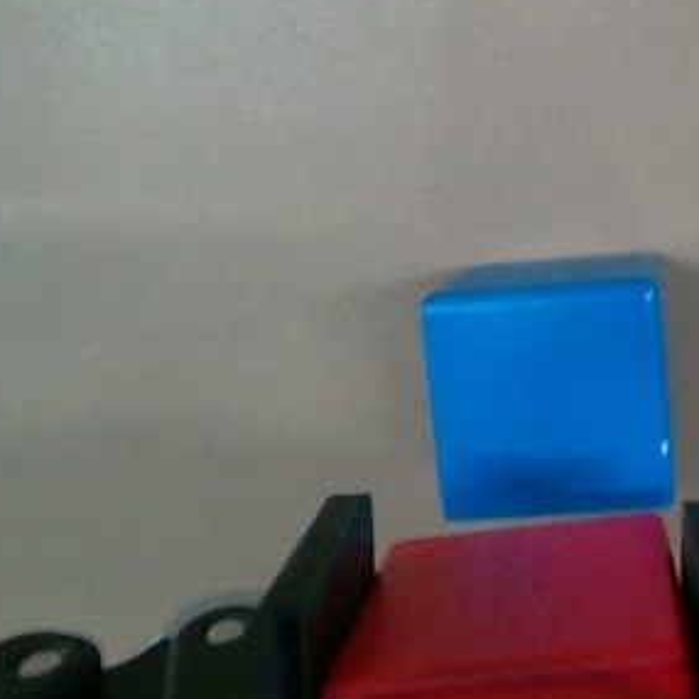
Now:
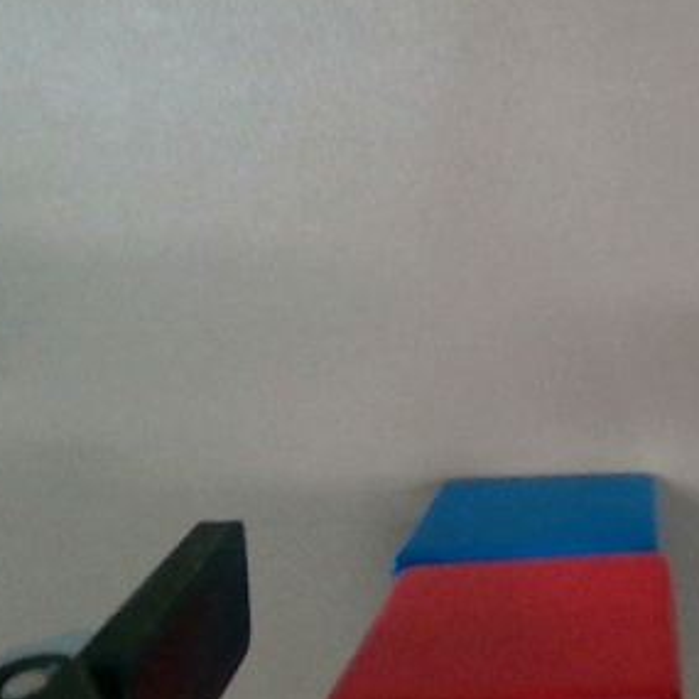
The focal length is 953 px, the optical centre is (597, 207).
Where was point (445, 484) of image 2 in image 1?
[462, 276]
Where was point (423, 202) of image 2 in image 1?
[432, 18]
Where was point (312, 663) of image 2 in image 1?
[349, 444]
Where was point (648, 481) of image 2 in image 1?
[647, 266]
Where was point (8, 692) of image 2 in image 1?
on the gripper
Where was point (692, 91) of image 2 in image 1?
out of view
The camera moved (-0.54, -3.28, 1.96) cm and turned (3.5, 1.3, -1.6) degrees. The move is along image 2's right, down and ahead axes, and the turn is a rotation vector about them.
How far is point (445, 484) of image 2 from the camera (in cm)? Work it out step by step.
Same point in image 1: (462, 276)
Lens distortion: small
Without the rotation = (462, 276) rotated by (-3.5, -1.3, 1.6) degrees = (436, 331)
Shift in y = 331 - 484 = -153 px
Pixels from centre = 331 - 207 = 124 px
Depth = (focal length · move down - pixels from centre · move ahead) / shift = (953 · (-3.28) - 124 · 1.96) / (-153) = (-3125.84 - 243.04) / (-153) = -3368.88 / (-153) = 22.0 cm
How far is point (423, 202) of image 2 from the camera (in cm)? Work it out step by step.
Same point in image 1: (432, 18)
Lens distortion: small
Without the rotation = (432, 18) rotated by (-3.5, -1.3, 1.6) degrees = (416, 72)
Shift in y = 72 - 202 = -130 px
Pixels from centre = 72 - 207 = -135 px
Depth = (focal length · move down - pixels from centre · move ahead) / shift = (953 · (-3.28) - (-135) · 1.96) / (-130) = (-3125.84 - (-264.6)) / (-130) = -2861.24 / (-130) = 22.0 cm
